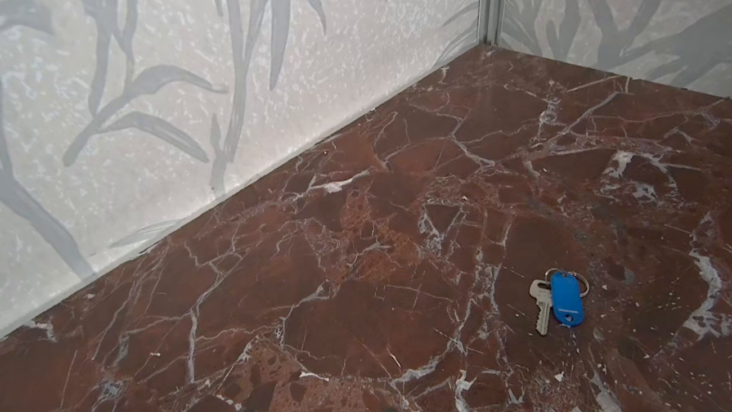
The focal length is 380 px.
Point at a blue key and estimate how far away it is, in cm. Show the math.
Pixel: (562, 282)
Endpoints: (563, 271), (570, 327)
Size in the image = √((570 − 563)² + (327 − 271)²) = 56 px
Real size ≈ 4.7 cm
Distance from the camera = focal length × real size ÷ size in the image = 380 × 4.7 ÷ 56 = 31.9 cm
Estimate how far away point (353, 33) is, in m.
0.60
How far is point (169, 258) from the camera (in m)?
0.48
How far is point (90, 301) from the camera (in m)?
0.46
